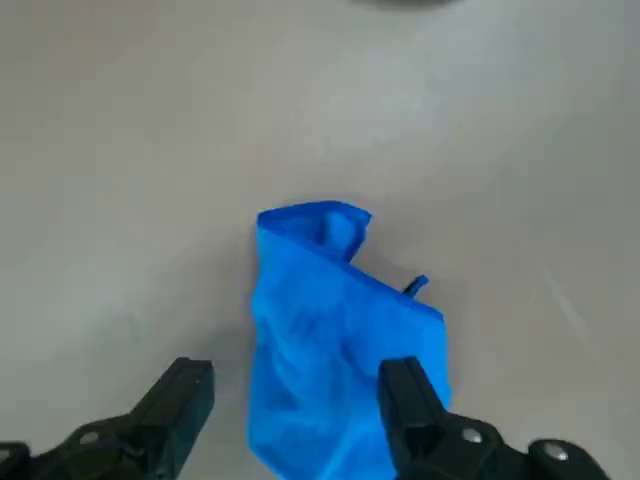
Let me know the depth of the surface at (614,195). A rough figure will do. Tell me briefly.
From the viewpoint of this photo, the surface at (614,195) is 26 cm away.
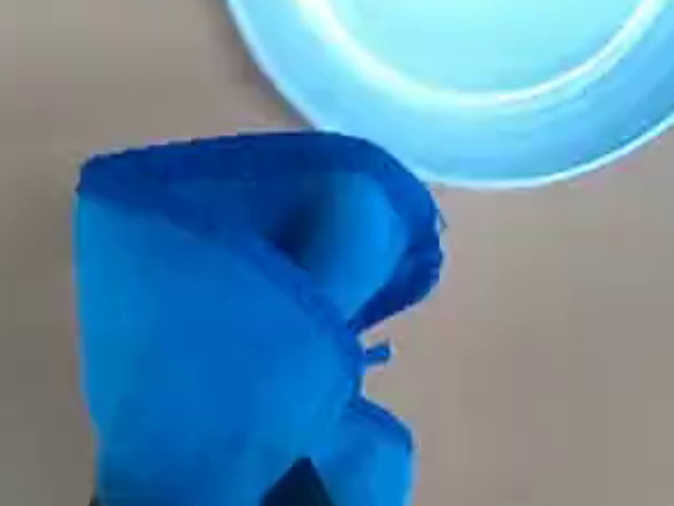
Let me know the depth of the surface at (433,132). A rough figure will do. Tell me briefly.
From the viewpoint of this photo, the surface at (433,132) is 32 cm away.
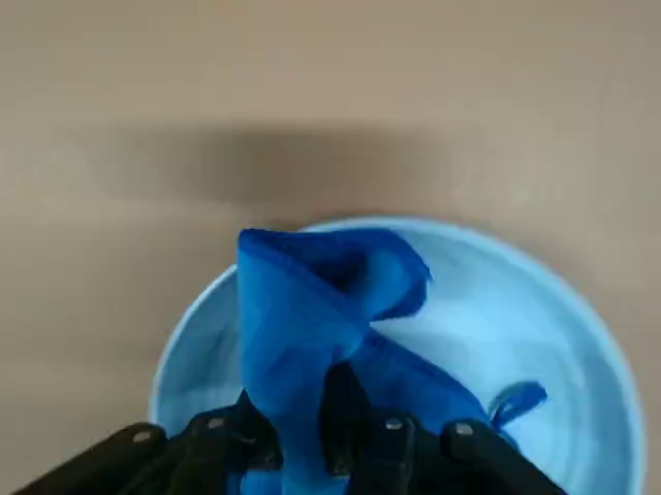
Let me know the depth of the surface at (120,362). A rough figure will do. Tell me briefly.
From the viewpoint of this photo, the surface at (120,362) is 20 cm away.
